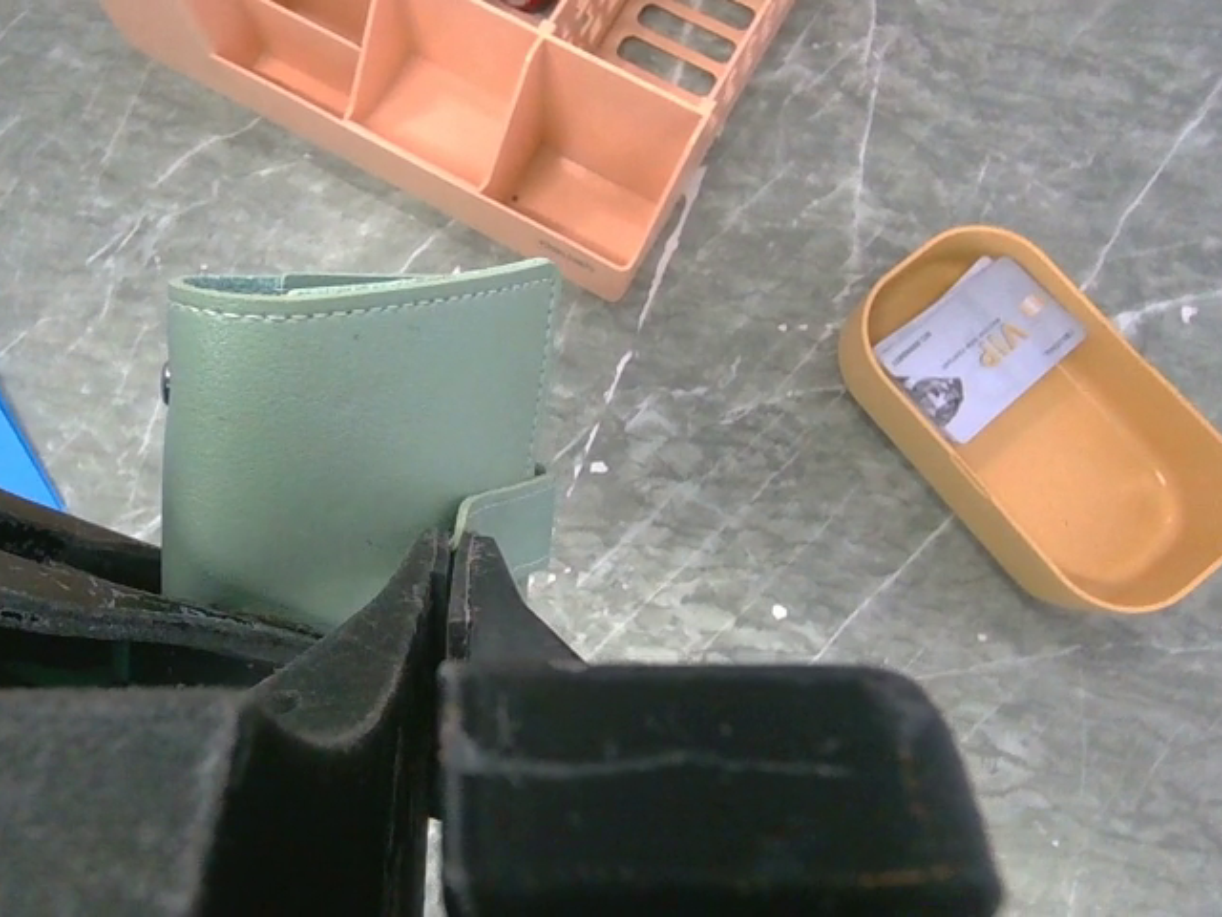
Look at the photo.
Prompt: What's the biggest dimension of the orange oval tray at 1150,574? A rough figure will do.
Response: 19 cm

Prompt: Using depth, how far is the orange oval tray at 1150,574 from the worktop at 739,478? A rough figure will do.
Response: 19 cm

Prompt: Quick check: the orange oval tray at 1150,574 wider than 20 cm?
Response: No

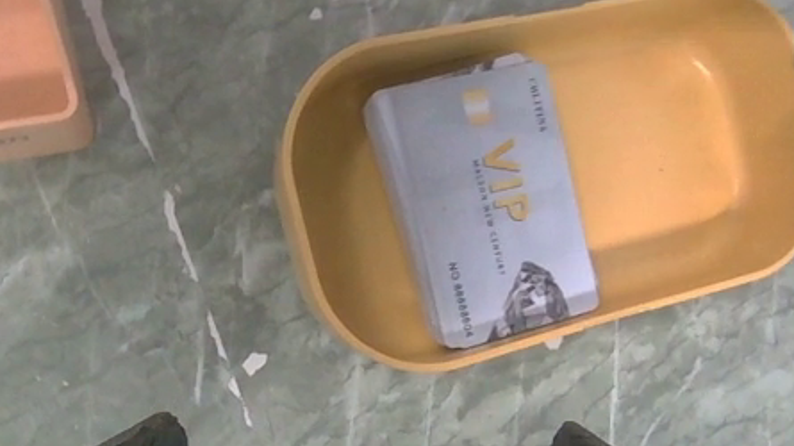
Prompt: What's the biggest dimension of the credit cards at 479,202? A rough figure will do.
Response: 9 cm

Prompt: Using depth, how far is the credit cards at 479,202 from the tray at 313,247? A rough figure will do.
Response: 6 cm

